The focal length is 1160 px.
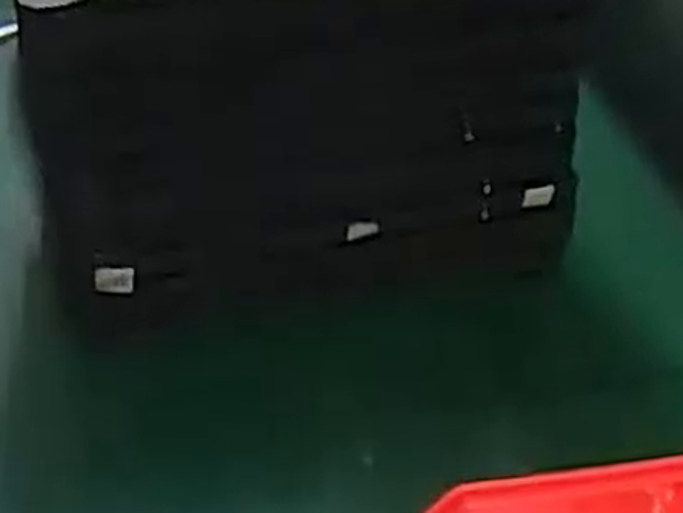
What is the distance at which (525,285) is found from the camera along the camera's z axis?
22.42 inches

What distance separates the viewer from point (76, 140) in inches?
19.07

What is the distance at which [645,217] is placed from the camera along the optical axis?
57.6 cm

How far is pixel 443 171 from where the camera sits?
1.782 ft

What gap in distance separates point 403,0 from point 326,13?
33 millimetres

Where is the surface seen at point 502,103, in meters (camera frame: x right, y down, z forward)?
(0.073, -0.070, 0.529)

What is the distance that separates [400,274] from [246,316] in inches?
3.00

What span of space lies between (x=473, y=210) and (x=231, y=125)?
13.1cm

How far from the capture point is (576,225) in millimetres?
574

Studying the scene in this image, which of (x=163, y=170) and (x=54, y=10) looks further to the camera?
(x=163, y=170)

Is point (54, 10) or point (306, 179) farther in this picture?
point (306, 179)

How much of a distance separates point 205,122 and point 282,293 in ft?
0.33

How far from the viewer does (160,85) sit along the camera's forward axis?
0.47m

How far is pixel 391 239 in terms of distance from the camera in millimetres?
554

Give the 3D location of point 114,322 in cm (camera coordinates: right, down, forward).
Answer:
(-10.3, 2.9, 52.9)

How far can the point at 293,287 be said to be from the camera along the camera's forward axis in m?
0.55

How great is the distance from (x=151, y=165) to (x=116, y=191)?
2.0cm

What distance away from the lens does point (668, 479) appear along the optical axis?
0.43 metres

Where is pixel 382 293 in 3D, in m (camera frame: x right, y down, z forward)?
(0.019, 0.017, 0.555)

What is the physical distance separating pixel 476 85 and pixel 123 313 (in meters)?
0.19
